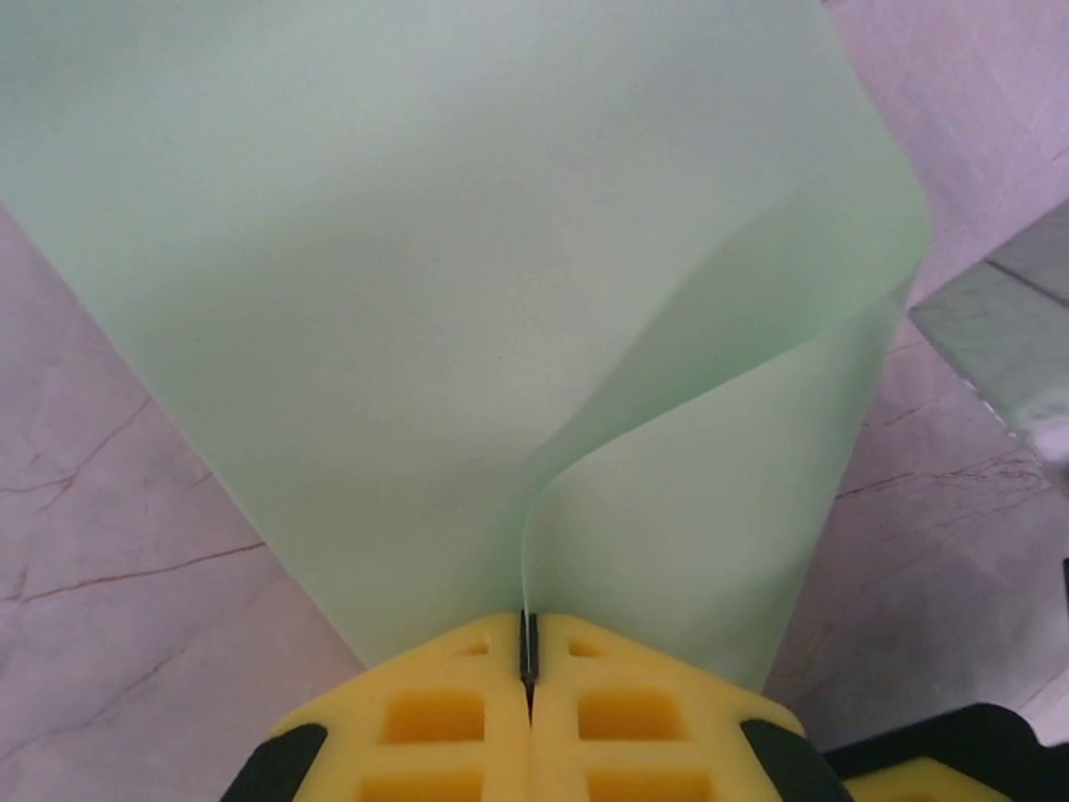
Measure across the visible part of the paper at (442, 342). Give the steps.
Real span ~ 11.0 cm
Edges: (114, 342), (886, 342)
Apparent span = 886 - 114 = 772 px
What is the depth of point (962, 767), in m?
0.09
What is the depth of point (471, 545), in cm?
8.9
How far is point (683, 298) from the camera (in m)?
0.09
